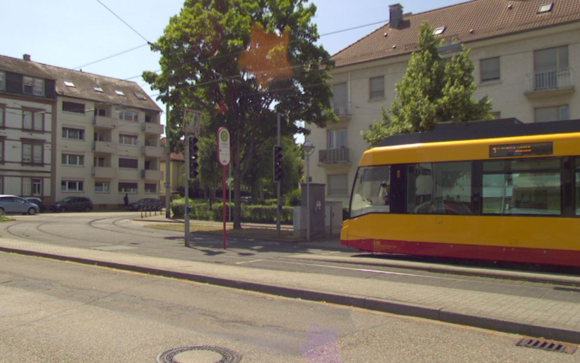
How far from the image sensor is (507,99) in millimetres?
28332

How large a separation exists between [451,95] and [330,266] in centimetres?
800

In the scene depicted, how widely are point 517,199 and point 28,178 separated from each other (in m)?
48.8

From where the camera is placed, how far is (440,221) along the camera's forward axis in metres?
12.8

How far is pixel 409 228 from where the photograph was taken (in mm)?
13191

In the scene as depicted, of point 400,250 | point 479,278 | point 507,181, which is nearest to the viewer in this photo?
point 479,278

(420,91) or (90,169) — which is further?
(90,169)

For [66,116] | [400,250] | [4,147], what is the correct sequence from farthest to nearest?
[66,116]
[4,147]
[400,250]

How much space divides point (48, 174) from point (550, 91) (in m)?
44.9

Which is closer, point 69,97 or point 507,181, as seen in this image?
point 507,181

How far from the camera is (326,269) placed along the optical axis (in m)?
11.3

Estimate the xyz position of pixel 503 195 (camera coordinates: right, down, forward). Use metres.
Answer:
(5.64, 0.37, 14.50)

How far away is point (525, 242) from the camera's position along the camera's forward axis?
462 inches

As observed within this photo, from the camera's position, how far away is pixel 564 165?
11410mm

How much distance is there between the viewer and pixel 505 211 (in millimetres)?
12057

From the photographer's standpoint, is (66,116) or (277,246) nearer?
(277,246)

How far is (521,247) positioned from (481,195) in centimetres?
135

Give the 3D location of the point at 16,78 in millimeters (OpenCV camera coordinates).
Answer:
(-27370, -10054, 48890)

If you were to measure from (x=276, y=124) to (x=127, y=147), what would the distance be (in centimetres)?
3951

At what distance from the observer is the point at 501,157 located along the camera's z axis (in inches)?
482

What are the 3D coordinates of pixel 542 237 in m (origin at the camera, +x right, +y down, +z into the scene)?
(5.27, 1.14, 11.57)

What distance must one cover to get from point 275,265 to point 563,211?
20.0ft

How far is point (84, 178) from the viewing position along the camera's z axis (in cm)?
5431
